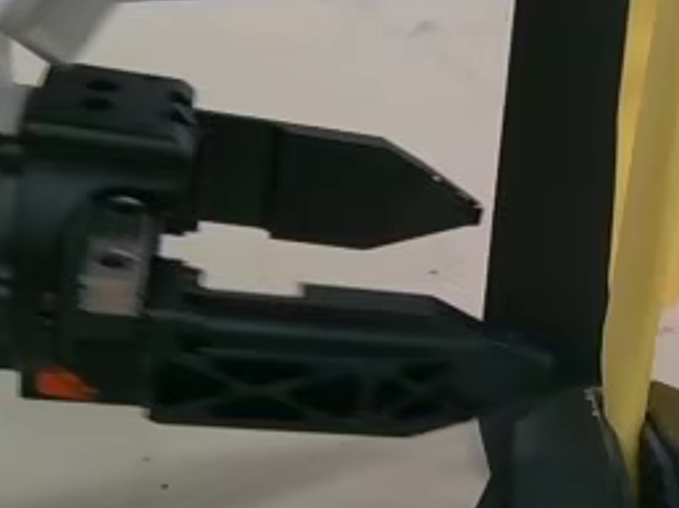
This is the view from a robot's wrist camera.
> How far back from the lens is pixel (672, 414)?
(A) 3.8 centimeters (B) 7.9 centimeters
B
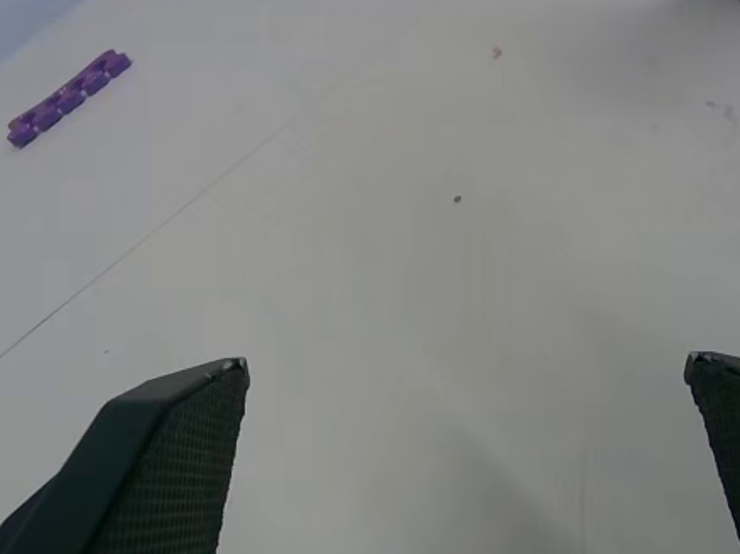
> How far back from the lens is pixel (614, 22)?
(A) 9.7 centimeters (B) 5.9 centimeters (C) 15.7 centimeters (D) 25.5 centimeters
D
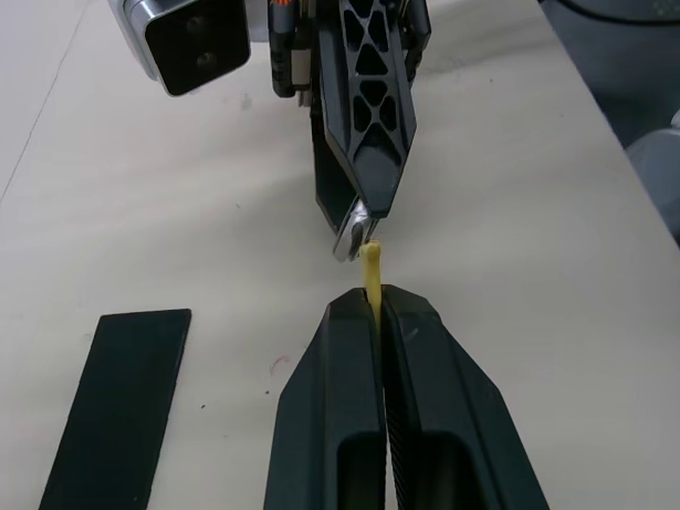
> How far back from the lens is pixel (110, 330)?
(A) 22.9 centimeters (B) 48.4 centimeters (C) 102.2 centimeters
A
